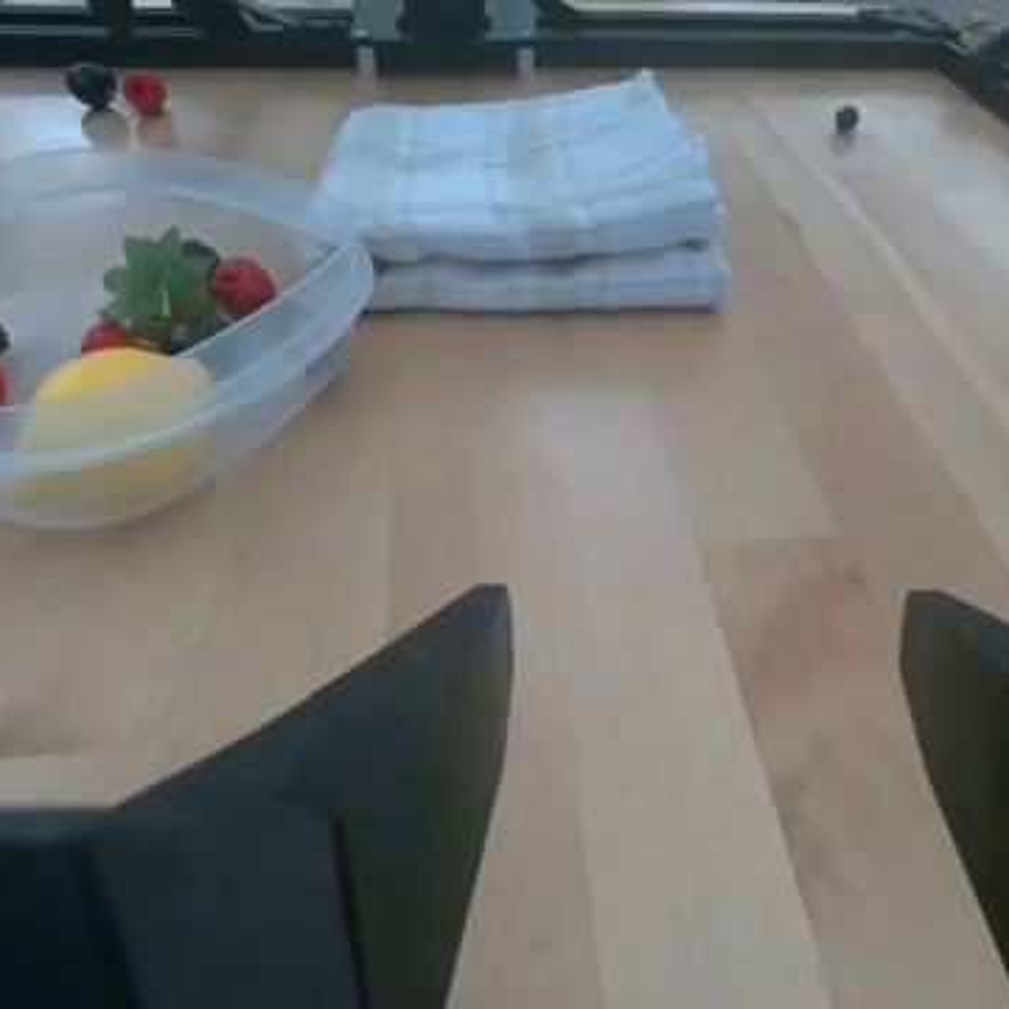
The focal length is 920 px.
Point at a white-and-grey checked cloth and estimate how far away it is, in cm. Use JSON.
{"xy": [559, 177], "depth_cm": 37.9}
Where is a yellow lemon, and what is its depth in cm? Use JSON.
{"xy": [74, 419], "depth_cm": 23.8}
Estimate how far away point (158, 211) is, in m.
0.367
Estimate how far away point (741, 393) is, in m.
0.341
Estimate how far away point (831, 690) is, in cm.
24.1
